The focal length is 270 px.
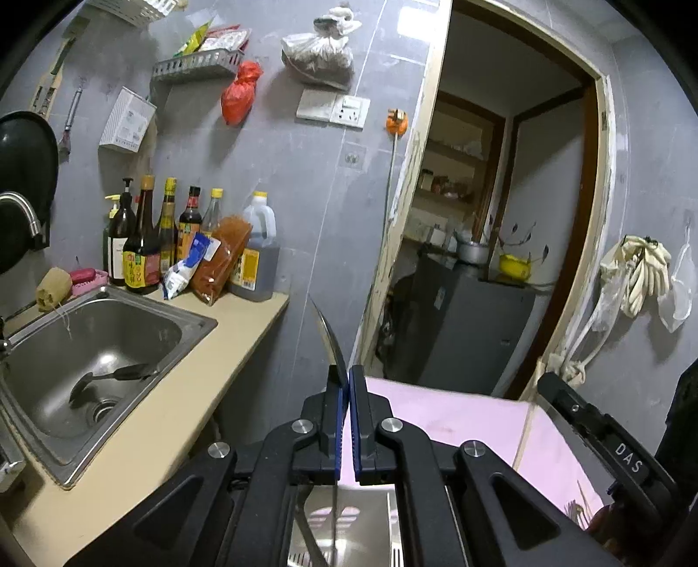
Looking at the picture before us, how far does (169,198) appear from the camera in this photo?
0.565m

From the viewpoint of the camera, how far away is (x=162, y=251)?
541mm

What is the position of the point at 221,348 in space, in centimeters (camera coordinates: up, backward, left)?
(-7.3, -41.2, 20.5)

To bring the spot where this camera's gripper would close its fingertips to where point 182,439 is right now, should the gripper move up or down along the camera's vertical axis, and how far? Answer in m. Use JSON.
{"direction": "down", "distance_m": 0.115}

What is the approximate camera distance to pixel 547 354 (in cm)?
77.1

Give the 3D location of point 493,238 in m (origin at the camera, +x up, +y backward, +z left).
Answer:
(0.461, -1.653, -1.046)

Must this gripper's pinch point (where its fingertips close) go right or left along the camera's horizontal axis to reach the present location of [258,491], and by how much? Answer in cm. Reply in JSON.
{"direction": "left", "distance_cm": 2.1}

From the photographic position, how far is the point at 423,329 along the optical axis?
1.288 m

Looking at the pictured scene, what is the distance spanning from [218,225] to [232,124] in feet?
0.859

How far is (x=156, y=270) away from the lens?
50.5cm

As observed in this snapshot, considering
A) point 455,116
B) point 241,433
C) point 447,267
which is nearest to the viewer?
point 241,433

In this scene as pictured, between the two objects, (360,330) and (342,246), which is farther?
(360,330)

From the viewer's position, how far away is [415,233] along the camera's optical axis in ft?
6.100

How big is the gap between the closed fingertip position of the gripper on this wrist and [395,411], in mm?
276

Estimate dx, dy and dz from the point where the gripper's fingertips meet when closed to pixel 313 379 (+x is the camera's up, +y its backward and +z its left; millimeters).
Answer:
(-195, -663, 96)

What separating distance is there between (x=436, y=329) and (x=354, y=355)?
20.95 inches

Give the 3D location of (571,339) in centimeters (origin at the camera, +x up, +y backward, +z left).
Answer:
(-12.2, -68.9, -79.4)

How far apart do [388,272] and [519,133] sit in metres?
1.706

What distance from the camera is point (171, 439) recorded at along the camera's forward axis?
224 millimetres

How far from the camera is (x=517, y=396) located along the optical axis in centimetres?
88.3

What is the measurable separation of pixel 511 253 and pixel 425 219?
0.718 metres

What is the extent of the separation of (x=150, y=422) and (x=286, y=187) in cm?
57.6

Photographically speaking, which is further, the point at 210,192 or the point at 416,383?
the point at 416,383

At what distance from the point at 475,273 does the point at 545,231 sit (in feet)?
1.597

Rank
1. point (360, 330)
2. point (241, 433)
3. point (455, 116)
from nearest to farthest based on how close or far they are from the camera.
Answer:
point (360, 330) → point (241, 433) → point (455, 116)

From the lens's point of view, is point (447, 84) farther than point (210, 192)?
Yes

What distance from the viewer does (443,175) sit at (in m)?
1.755
